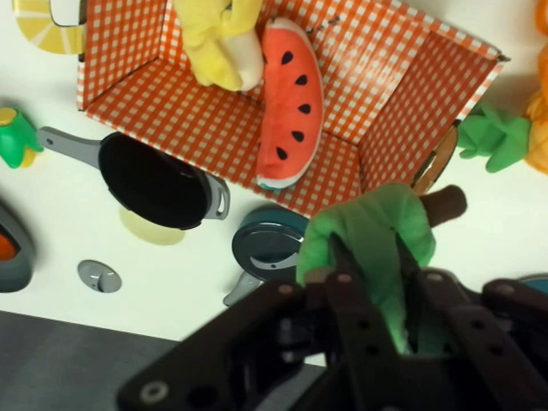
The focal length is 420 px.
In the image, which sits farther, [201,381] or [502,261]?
[502,261]

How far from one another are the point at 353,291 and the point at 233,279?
53.4cm

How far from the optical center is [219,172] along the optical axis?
1.197 ft

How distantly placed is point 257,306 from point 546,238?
1.460 feet

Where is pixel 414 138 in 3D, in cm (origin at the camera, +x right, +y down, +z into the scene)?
(11.1, -5.3, 32.9)

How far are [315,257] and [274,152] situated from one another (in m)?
0.19

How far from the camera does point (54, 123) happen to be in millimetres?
508

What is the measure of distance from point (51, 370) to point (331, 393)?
1.42m

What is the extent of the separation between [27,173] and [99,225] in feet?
0.38

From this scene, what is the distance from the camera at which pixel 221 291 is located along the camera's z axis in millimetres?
667

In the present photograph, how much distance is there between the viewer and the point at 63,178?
1.868ft

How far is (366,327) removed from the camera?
96mm

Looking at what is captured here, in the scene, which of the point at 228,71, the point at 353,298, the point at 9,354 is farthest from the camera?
the point at 9,354

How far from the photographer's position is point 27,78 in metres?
0.47

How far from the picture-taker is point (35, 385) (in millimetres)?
1219

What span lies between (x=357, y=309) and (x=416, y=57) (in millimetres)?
307

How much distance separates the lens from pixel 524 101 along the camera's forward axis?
0.36 m

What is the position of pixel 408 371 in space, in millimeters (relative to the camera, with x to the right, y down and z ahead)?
(28, 34, 86)

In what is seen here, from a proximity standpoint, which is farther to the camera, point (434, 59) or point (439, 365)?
point (434, 59)

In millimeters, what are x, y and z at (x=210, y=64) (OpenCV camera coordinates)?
(-48, -107, 320)

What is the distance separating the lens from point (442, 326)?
100 millimetres

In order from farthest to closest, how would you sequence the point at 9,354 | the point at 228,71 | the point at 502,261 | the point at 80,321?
the point at 9,354
the point at 80,321
the point at 502,261
the point at 228,71

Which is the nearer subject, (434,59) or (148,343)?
(434,59)
